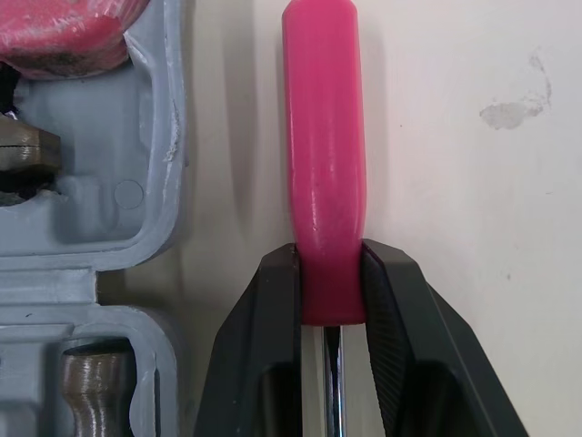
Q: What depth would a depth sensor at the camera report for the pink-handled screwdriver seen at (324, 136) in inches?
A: 3.5 in
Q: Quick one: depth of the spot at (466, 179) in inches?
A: 4.2 in
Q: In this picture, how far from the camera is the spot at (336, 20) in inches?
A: 3.5 in
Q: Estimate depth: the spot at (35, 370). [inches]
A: 3.5 in
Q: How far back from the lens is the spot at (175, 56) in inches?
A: 3.5 in
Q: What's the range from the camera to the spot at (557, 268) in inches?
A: 4.1 in
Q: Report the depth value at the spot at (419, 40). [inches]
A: 4.3 in
